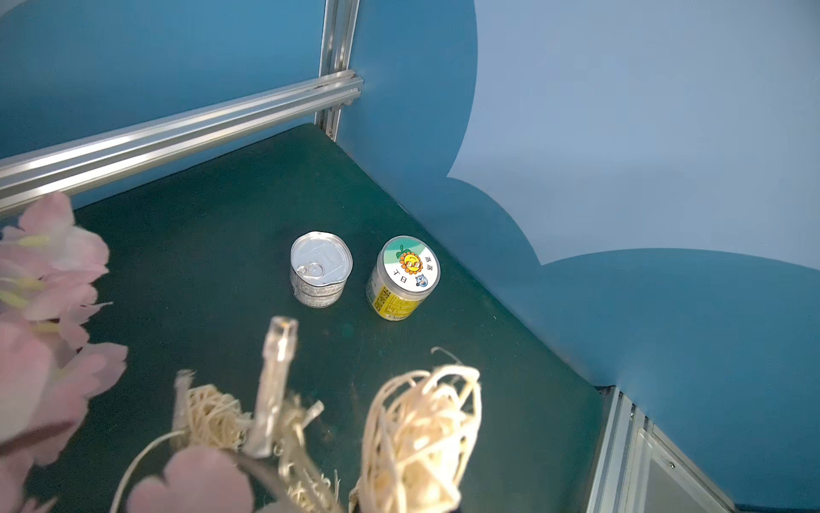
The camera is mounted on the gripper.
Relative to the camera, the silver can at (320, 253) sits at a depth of 35 cm.
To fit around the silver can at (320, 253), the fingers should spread 7 cm.
